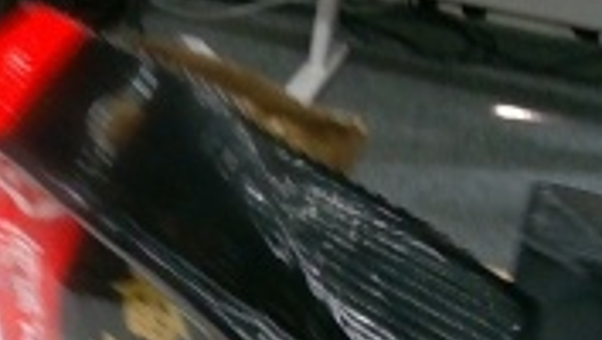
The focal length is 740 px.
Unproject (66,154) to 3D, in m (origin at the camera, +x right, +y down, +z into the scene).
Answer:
(-0.047, -0.003, 0.142)

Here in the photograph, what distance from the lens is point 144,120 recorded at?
0.14 meters

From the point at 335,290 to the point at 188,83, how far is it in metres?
0.05

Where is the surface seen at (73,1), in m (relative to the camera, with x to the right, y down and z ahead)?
(-0.534, -0.398, 1.682)

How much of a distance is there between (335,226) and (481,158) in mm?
1589

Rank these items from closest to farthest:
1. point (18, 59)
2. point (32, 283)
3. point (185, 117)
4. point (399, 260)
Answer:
point (399, 260) → point (185, 117) → point (18, 59) → point (32, 283)

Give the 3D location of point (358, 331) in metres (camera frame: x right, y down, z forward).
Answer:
(0.008, 0.024, 0.113)

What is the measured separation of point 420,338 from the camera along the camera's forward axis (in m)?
0.10

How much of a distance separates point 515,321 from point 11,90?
0.11 m

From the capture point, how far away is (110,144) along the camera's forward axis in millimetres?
141

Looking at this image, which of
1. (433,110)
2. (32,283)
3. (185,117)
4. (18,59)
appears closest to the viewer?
(185,117)

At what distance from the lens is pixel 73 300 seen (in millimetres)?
172

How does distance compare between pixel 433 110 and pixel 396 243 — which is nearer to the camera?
pixel 396 243

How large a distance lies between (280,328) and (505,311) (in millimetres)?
35

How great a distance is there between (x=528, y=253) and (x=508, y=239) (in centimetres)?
142.7

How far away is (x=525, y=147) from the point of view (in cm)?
171.8

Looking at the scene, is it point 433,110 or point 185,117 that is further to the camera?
point 433,110

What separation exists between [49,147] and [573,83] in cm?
196.6

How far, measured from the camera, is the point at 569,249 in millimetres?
90

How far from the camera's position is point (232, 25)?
2018 millimetres

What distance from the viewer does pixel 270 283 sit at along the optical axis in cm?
11.9

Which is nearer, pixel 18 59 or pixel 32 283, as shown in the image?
pixel 18 59

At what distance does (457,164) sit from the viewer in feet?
5.39
